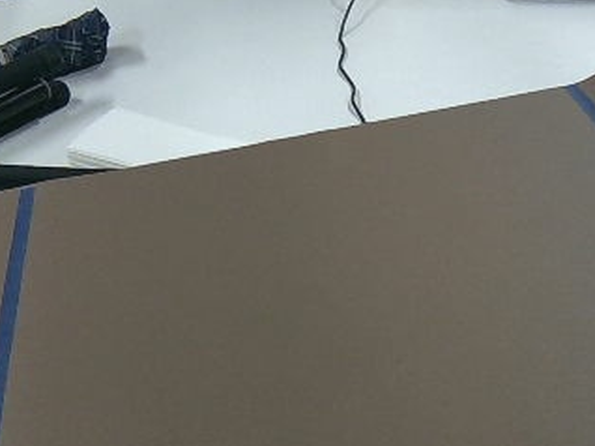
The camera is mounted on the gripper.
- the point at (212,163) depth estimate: 0.623m
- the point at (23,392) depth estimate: 0.467m
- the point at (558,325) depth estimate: 0.447m
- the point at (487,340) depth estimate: 0.446m
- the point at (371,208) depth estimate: 0.556m
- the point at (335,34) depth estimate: 1.031m
